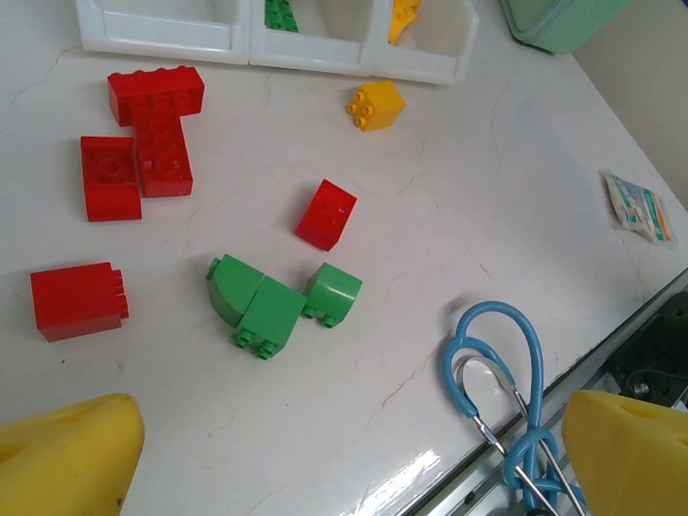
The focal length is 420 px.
Hey, is the green block at (x=333, y=289) off to the right of your fingertips?
1: Yes
2: No
Answer: 2
Which direction on screen, down or up, brings the green block at (x=333, y=289) to the small red plastic lego at (x=111, y=177)?
1: up
2: down
Answer: 1
Would the small red plastic lego at (x=111, y=177) have to shift to the right or to the left to be centred horizontally in the shot?
1: left
2: right
Answer: 2
Looking at this image, if the gripper moves 10 inches forward, will the fingertips stop short of the small red plastic lego at (x=111, y=177)?
1: No
2: Yes
Answer: 1
